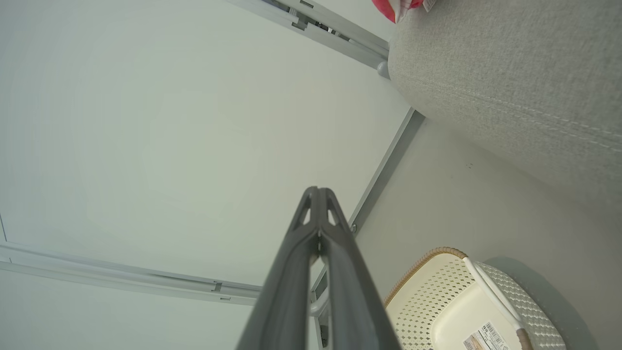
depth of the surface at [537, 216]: 0.42 m
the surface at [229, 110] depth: 0.69 m
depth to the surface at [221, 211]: 0.83 m
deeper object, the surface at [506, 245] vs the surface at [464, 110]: the surface at [506, 245]
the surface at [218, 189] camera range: 0.80 m
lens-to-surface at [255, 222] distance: 0.87 m
